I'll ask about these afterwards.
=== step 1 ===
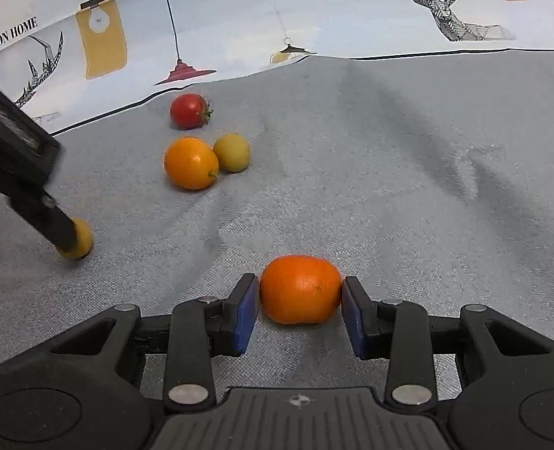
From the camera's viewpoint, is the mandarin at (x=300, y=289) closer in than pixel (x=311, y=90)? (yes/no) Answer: yes
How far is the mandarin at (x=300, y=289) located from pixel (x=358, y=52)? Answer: 347mm
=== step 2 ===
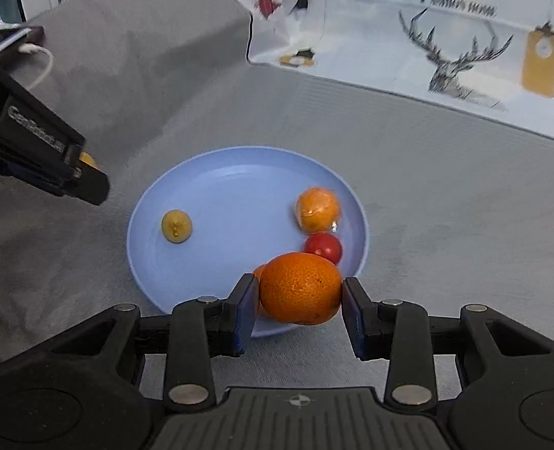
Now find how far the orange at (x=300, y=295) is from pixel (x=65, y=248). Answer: 281mm
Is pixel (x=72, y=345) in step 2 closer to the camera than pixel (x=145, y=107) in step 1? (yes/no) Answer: yes
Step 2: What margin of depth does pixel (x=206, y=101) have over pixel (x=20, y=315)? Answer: 198mm
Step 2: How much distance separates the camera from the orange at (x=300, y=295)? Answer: 129mm
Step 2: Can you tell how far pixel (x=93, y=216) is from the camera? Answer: 343mm
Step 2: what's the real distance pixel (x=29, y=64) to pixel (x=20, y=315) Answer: 219mm
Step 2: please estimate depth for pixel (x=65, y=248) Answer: 319mm
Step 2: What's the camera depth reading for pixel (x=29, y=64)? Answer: 264mm
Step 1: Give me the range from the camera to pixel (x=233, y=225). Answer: 218mm
